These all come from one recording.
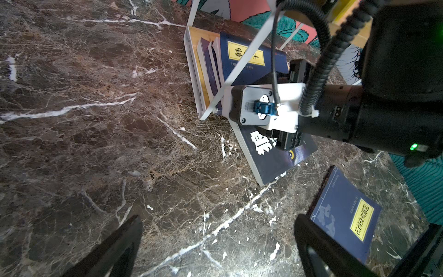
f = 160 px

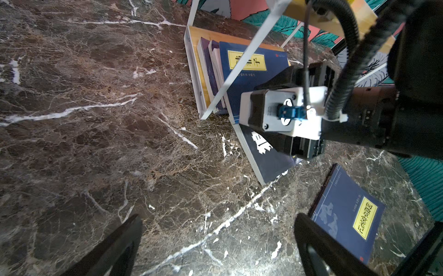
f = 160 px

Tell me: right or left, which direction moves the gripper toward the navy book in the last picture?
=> Right.
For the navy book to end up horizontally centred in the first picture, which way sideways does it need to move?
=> Left.
